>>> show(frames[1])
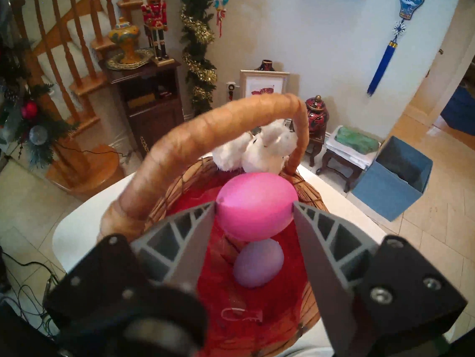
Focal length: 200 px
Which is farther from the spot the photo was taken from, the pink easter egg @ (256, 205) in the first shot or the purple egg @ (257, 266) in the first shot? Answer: That would be the purple egg.
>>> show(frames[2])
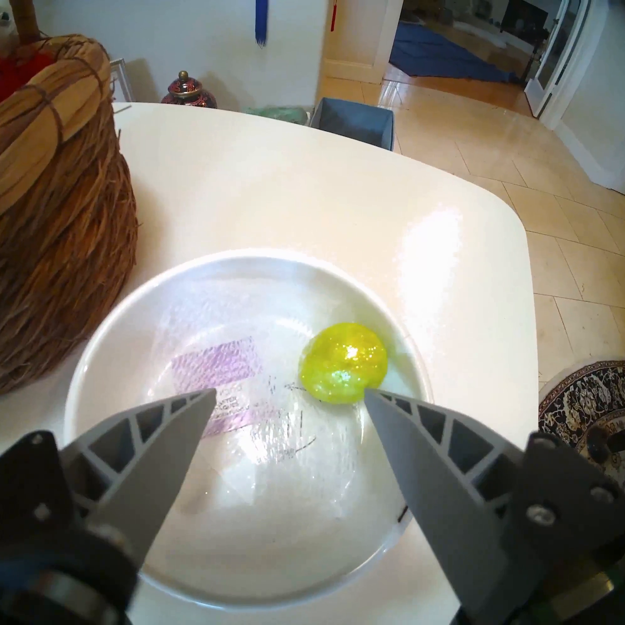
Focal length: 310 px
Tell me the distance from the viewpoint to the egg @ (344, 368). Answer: It's roughly 0.125 meters from the lens.
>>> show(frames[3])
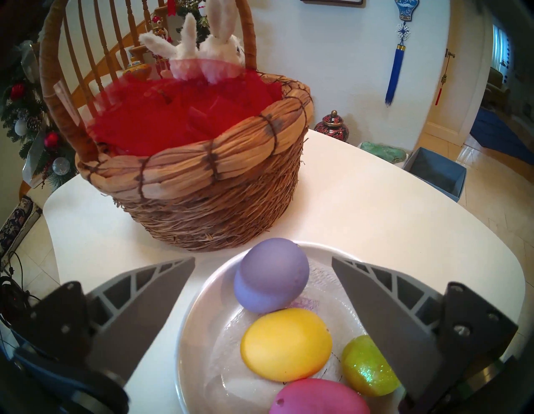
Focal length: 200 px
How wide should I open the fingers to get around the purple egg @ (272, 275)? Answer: I'd say 0.051 meters.
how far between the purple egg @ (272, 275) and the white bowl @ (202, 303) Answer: Roughly 0.050 meters.
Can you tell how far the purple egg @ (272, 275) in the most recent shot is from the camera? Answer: It's roughly 0.112 meters from the lens.
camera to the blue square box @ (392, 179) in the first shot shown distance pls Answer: That's 1.080 meters.
